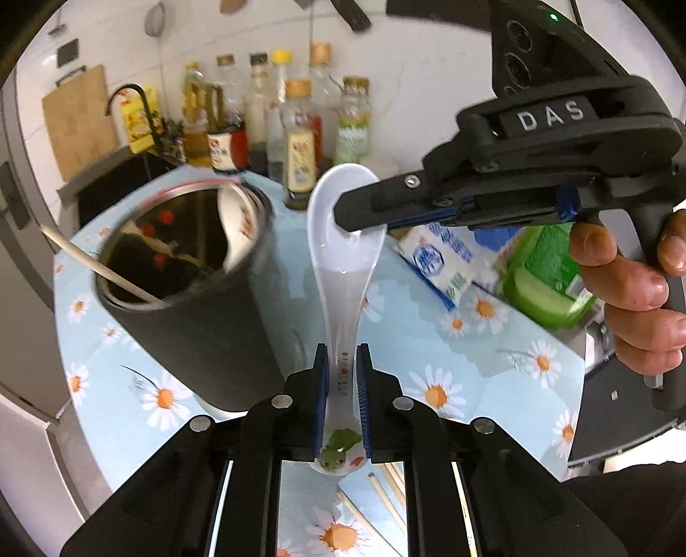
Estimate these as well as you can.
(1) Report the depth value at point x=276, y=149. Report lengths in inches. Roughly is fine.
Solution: 16 inches
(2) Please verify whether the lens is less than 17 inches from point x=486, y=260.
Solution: yes
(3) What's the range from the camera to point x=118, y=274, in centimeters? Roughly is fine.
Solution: 11 centimeters
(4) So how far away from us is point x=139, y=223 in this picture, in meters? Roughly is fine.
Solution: 0.13 meters
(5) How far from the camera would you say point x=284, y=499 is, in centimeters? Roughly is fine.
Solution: 16 centimeters
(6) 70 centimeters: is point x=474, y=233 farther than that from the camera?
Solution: no
